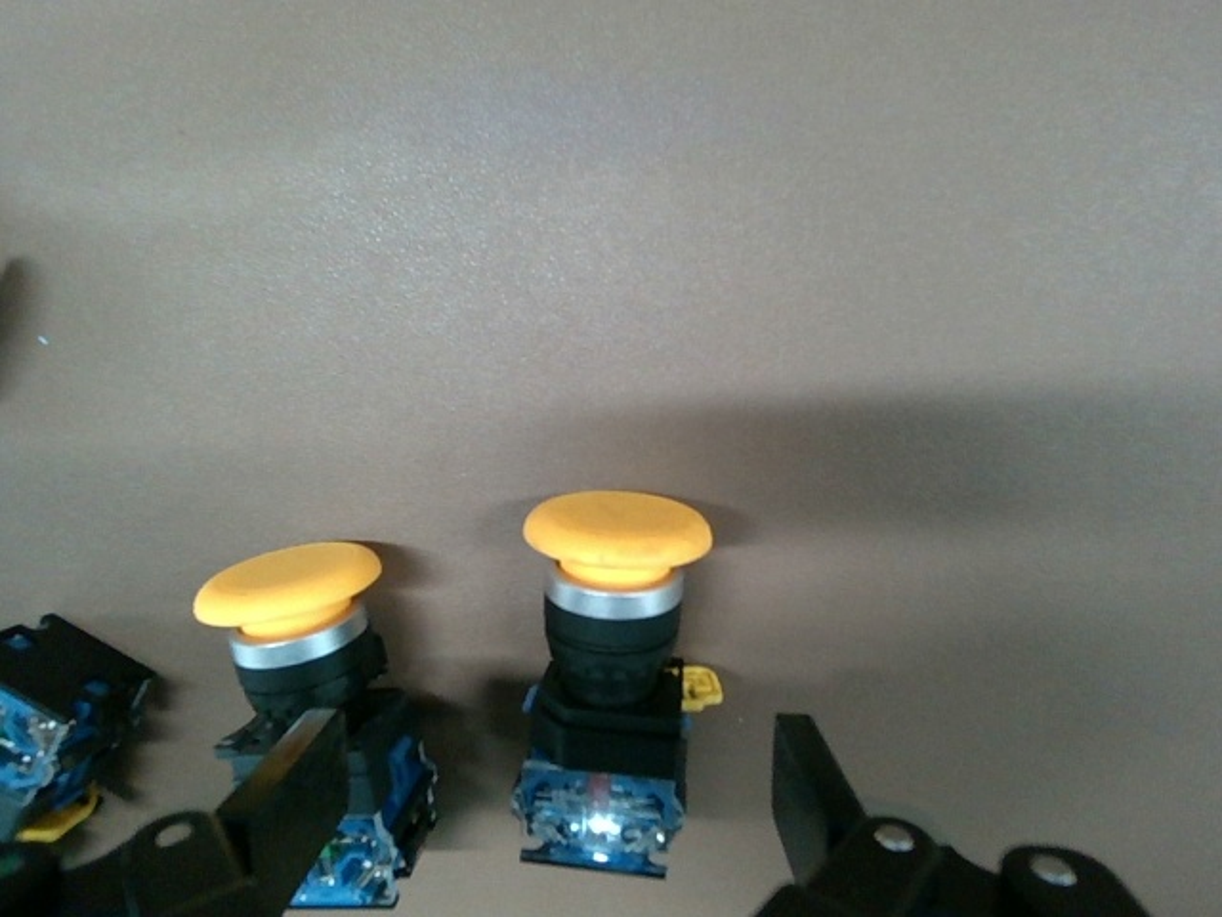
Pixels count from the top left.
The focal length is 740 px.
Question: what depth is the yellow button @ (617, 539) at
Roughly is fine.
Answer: 15 centimeters.

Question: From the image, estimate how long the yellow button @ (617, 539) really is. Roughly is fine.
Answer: 4 centimeters.

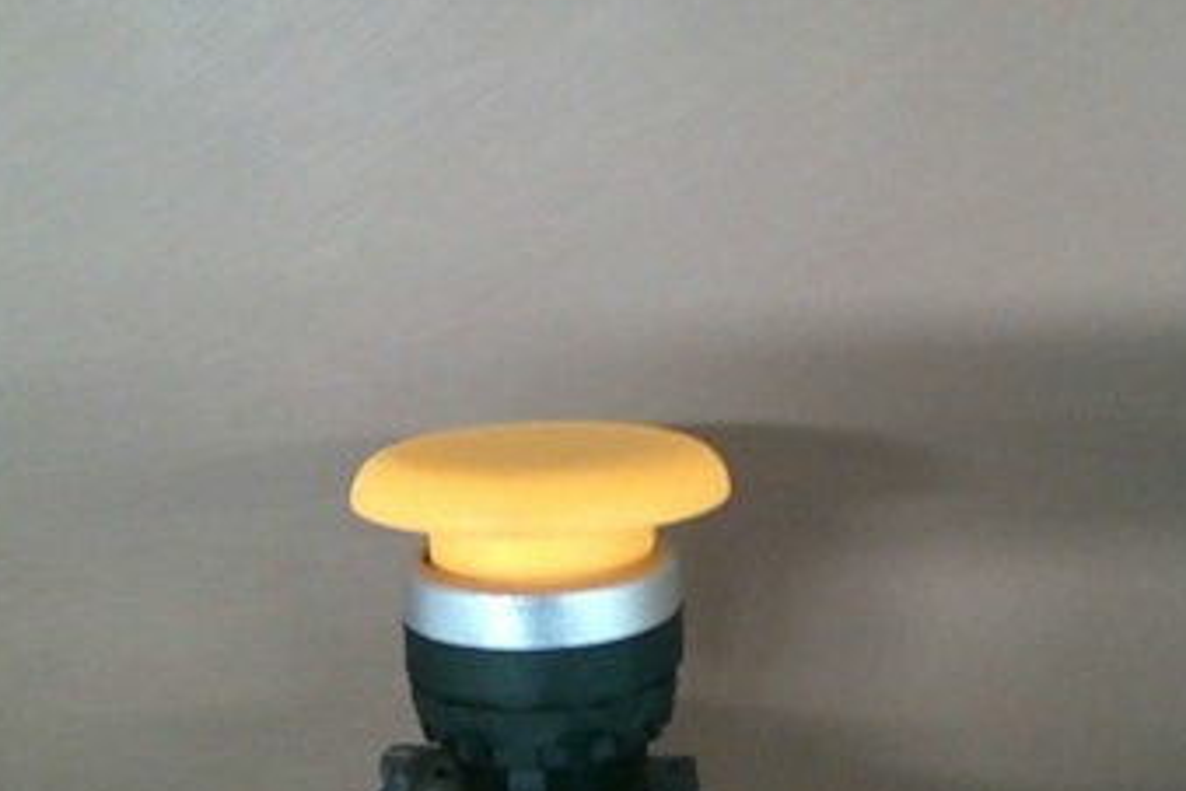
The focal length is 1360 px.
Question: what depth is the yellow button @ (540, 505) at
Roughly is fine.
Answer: 13 centimeters.

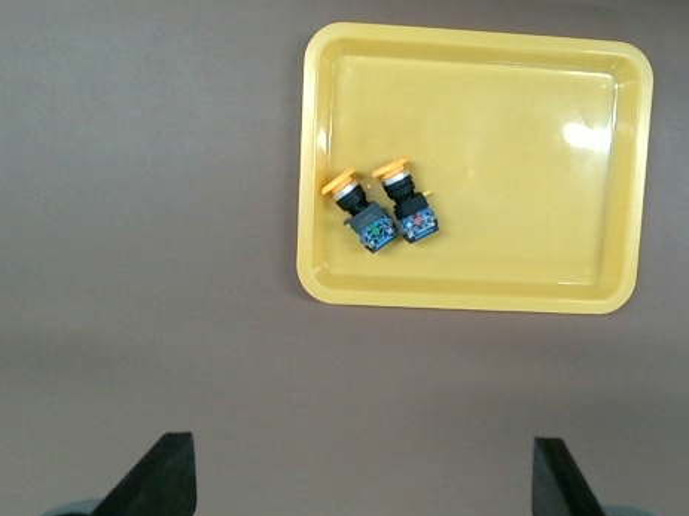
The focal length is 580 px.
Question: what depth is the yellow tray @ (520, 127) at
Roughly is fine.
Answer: 58 centimeters.

